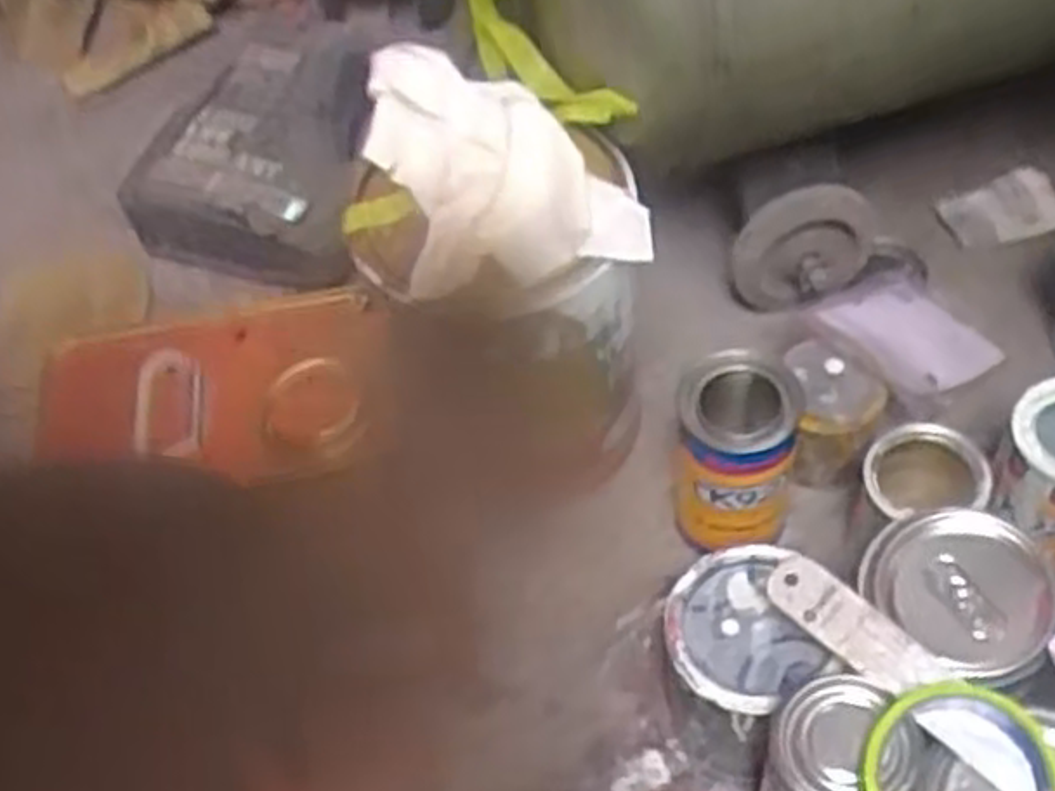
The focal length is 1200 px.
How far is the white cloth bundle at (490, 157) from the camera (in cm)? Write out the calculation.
Endpoints: (373, 54), (652, 260)
Actual size ~ 19.2 cm
Size in the image = sqrt((652 - 373)**2 + (260 - 54)**2) = 347 px
Distance from the camera = focal length * actual size / size in the image = 1200 * 19.2 / 347 = 66.4 cm
